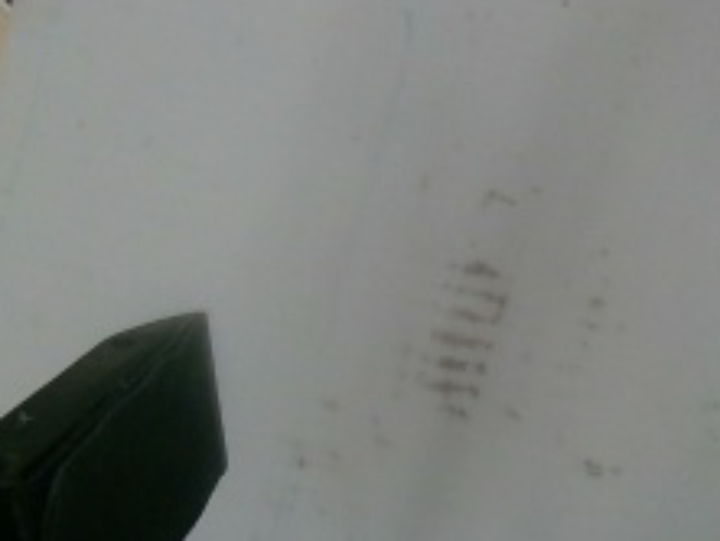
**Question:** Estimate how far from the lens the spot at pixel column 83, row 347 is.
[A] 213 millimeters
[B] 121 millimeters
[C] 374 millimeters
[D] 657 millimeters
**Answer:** C

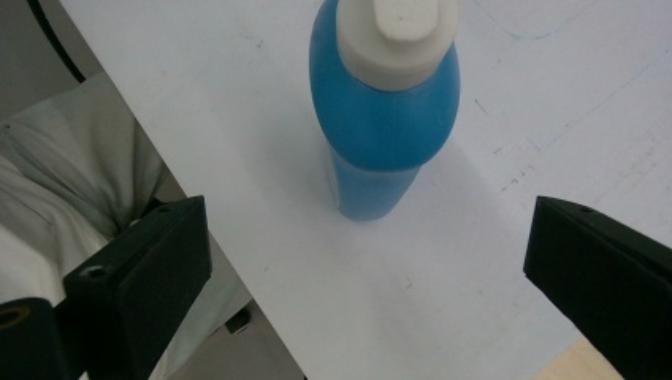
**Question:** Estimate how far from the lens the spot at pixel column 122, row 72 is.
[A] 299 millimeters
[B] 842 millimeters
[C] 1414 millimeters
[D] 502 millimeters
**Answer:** A

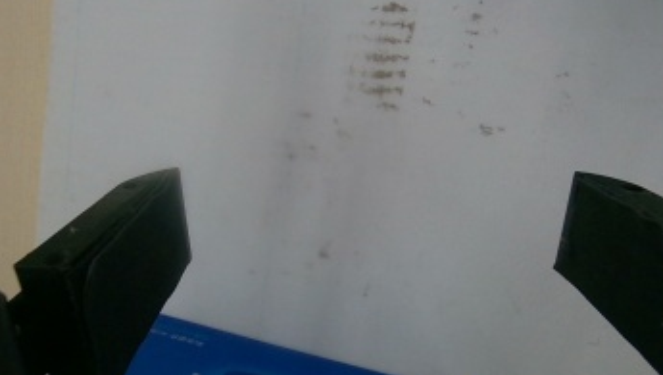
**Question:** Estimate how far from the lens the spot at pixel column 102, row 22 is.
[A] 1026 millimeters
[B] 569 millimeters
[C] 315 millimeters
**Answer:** C

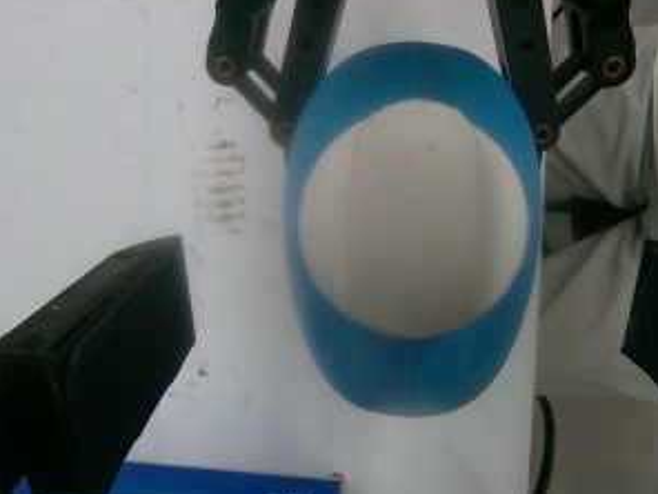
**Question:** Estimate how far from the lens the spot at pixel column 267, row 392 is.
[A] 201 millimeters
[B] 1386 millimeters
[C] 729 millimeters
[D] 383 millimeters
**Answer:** D

